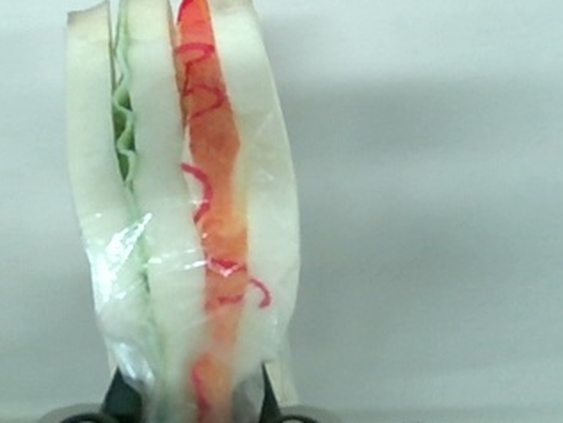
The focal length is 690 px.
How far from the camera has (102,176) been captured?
133 millimetres

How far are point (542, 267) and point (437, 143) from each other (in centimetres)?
7.5

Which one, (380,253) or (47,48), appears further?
(380,253)

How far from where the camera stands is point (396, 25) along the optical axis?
0.26 meters

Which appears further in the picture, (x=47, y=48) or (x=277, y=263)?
(x=47, y=48)

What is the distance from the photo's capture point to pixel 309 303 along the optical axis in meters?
0.30

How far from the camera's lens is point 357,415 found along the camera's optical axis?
0.32 metres

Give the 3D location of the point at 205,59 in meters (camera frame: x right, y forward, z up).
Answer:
(-0.015, 0.133, 0.030)

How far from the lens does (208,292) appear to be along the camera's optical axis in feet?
0.43

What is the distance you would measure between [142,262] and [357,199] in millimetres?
163

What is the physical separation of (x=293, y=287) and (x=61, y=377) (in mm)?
195

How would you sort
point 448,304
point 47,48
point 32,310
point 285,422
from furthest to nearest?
point 448,304 → point 32,310 → point 47,48 → point 285,422

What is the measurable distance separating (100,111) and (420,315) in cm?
20.6

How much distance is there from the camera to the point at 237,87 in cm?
13.3

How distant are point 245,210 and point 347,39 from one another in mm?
148

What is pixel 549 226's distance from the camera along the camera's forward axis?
298 millimetres

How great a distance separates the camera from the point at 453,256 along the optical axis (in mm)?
297

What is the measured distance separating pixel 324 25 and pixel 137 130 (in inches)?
5.74

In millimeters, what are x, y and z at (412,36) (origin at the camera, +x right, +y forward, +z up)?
(51, 264, 68)

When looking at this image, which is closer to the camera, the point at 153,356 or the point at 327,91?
the point at 153,356

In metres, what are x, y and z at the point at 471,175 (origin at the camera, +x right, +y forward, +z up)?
(0.078, 0.286, 0.015)

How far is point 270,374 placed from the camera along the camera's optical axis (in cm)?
14.1

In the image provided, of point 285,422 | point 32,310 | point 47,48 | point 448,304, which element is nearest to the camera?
point 285,422
